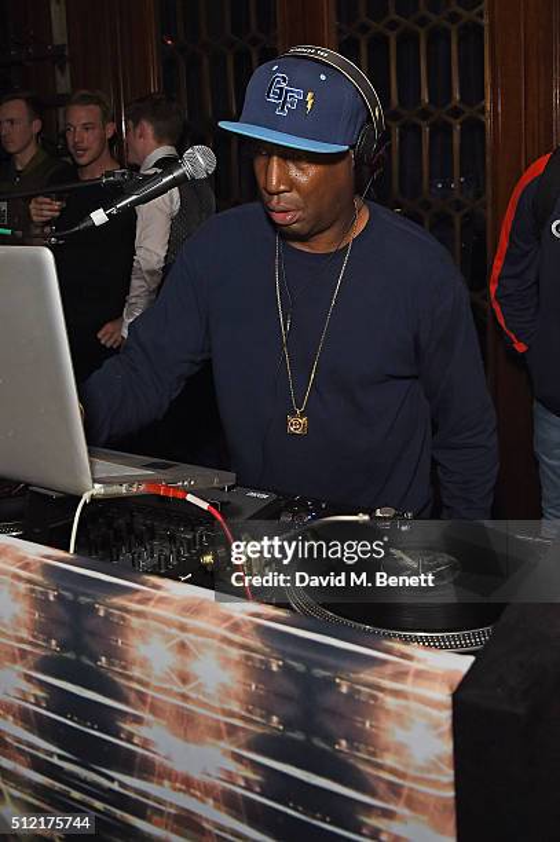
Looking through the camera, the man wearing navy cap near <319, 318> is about 2.48 meters away.
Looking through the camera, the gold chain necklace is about 2.47 meters away.
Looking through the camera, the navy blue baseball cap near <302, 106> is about 2.27 meters away.
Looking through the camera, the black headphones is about 2.32 meters away.
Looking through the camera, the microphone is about 2.03 meters away.
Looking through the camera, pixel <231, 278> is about 2.55 meters away.
